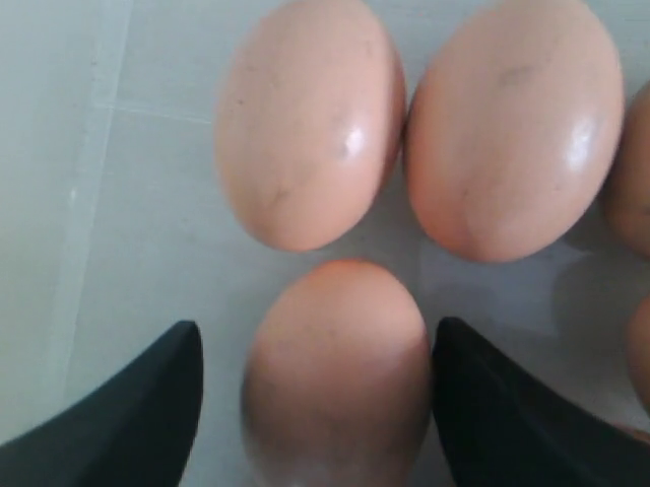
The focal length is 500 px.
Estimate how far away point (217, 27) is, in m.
0.151
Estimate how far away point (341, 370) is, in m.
0.096
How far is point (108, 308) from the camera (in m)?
0.156
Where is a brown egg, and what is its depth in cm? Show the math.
Pixel: (337, 386)
Edge pixels: (245, 373), (431, 373)
Apparent span = 431 − 245 = 186 px
True span ≈ 3.9 cm
Depth = focal length × true span / apparent span = 500 × 3.9 / 186 = 10.5 cm
